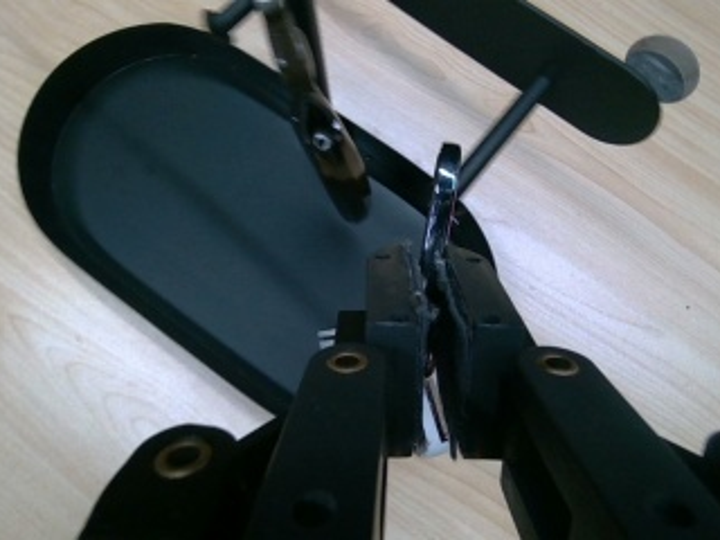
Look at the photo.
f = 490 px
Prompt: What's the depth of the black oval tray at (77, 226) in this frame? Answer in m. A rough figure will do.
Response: 0.30 m

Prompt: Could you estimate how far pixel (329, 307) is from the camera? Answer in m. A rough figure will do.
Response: 0.29 m

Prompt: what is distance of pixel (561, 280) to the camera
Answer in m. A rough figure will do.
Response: 0.29 m

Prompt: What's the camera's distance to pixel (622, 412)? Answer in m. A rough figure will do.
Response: 0.06 m

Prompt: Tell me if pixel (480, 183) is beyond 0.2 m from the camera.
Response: Yes

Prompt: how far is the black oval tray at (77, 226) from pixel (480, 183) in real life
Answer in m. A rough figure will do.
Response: 0.25 m

